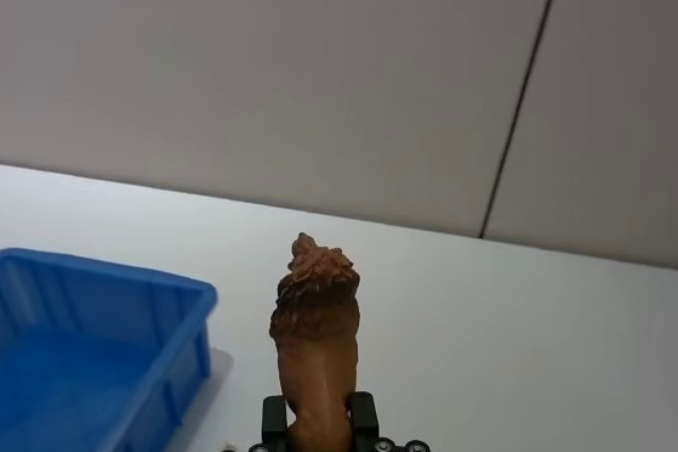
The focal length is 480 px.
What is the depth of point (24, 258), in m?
0.352
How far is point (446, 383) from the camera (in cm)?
36.4
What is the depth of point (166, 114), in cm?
54.6
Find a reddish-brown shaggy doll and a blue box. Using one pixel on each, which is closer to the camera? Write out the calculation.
Reddish-brown shaggy doll: at (318, 343), depth: about 17.0 cm
Blue box: at (77, 280), depth: about 35.0 cm
Depths: 17.0 < 35.0
Answer: reddish-brown shaggy doll
